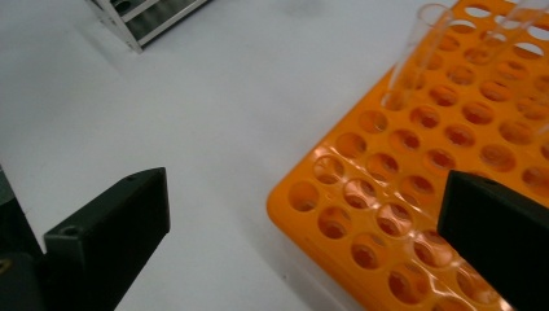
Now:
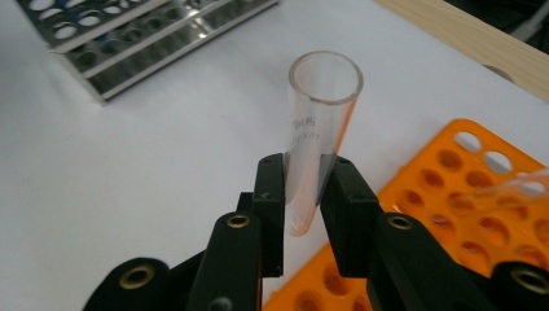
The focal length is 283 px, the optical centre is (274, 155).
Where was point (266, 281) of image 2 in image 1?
hidden
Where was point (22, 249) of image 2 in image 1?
[89, 166]
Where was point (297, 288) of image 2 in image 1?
[336, 134]
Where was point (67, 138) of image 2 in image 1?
[112, 81]
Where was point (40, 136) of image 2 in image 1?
[89, 83]
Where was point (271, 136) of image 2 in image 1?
[293, 54]
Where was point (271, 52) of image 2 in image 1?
out of view
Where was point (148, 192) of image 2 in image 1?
[189, 110]
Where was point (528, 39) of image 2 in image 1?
out of view
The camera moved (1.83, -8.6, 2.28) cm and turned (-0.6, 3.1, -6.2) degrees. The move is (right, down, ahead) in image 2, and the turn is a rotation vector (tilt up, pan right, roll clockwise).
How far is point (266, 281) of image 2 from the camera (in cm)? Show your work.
In image 1: hidden, so can't triangulate
Depth ≈ 20.3 cm
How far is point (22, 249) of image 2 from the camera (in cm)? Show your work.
In image 1: (89, 166)
Lens distortion: small
Without the rotation = (89, 166) rotated by (0.6, -3.1, 6.2) degrees = (66, 142)
Shift in y = 142 - 249 = -107 px
Pixels from centre = 142 - 155 = -13 px
Depth = (focal length × move down - pixels from centre × move ahead) / shift = (283 × (-8.6) - (-13) × 2.28) / (-107) = (-2433.8 - (-29.64)) / (-107) = -2404.16 / (-107) = 22.5 cm
